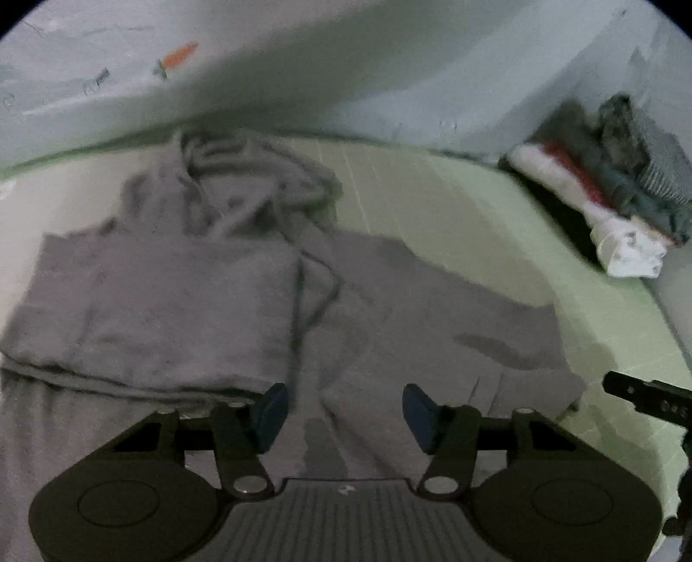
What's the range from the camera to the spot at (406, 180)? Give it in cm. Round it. 42 cm.
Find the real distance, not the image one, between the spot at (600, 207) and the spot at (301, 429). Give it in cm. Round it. 48 cm.
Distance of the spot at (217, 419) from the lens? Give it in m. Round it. 0.09 m.
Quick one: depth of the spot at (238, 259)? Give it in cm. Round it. 23 cm.
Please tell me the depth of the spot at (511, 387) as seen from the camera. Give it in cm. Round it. 22 cm.
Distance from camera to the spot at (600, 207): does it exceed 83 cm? Nope.
